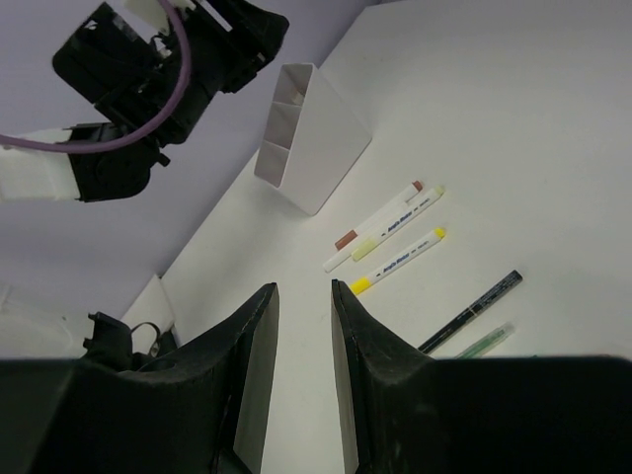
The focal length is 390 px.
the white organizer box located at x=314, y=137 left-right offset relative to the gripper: right: 0.3cm
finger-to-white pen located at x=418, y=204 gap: 30.0cm
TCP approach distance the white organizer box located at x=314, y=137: 33.3cm
